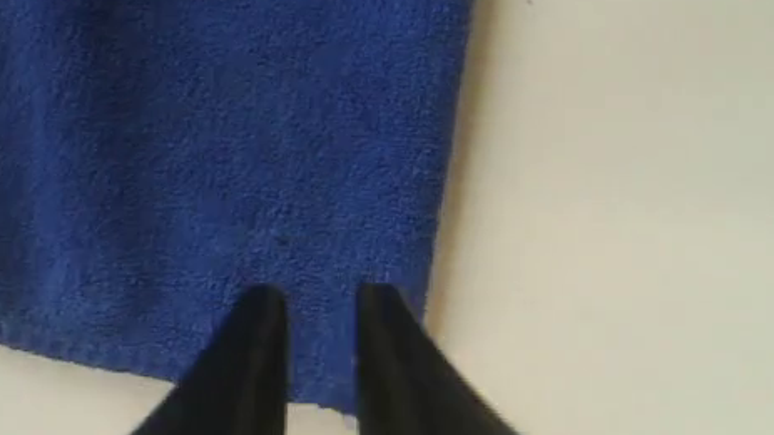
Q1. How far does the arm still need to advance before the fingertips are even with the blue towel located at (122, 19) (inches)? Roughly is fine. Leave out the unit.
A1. 4

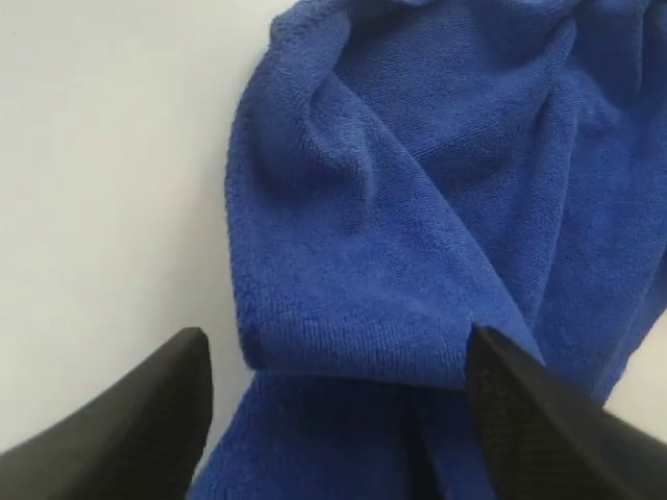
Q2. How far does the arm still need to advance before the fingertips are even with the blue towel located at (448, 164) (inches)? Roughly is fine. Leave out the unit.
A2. 4

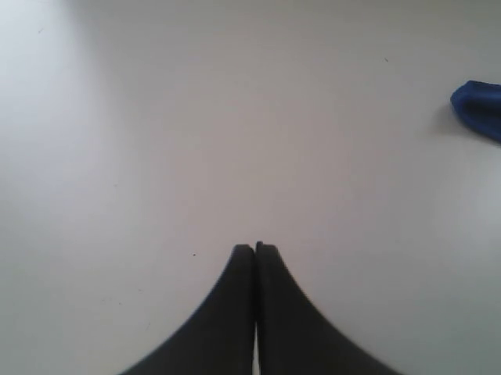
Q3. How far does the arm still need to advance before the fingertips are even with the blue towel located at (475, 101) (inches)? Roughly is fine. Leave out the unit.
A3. 9

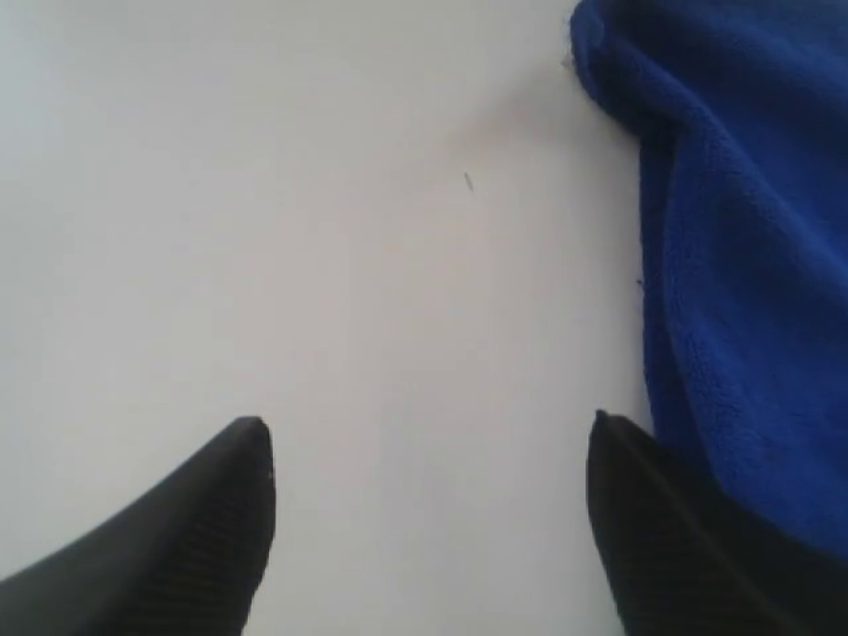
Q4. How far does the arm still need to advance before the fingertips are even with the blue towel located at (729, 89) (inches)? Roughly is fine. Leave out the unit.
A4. 5

